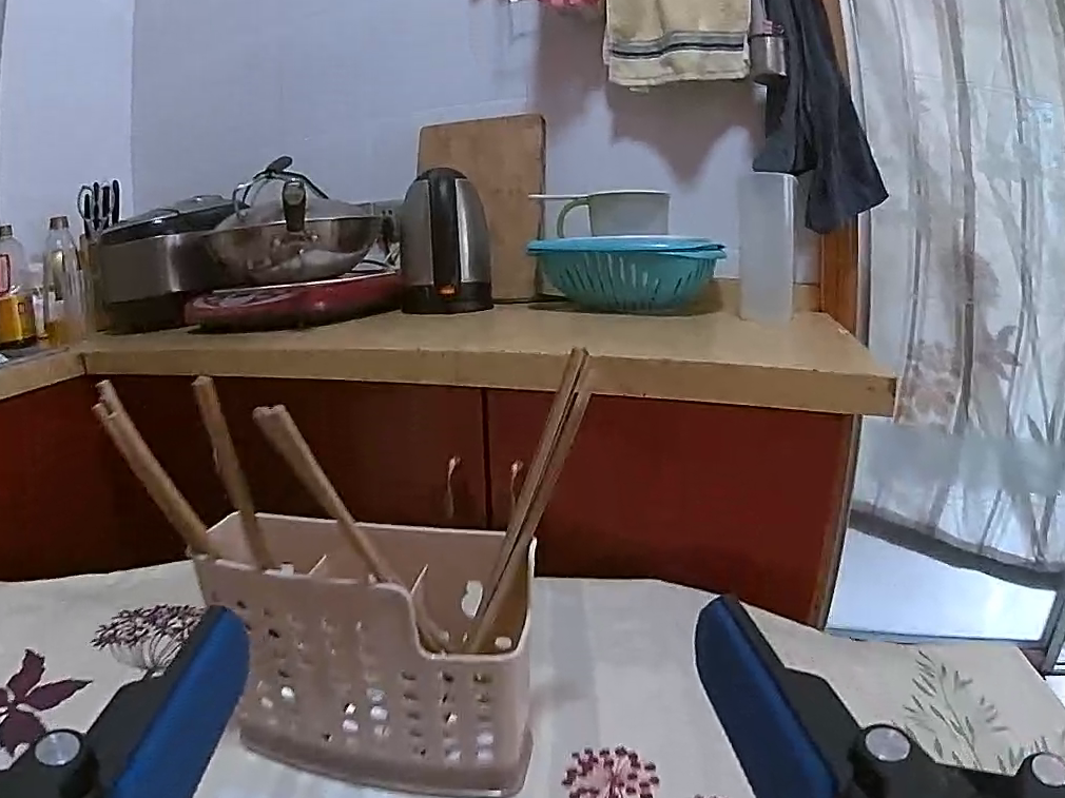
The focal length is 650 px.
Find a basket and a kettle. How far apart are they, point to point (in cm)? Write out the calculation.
Basket: pixel (606, 271), depth ≈ 86.5 cm
Kettle: pixel (442, 224), depth ≈ 92.4 cm
Gap across the image ≈ 24.7 cm
Depth gap = 92.4 - 86.5 = 5.9 cm
Straight-line distance = √(gap across the image² + depth gap²) = √(24.7² + 5.9²) = 25.4 cm
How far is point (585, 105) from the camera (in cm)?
104.2
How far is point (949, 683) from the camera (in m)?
0.355
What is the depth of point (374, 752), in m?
0.333
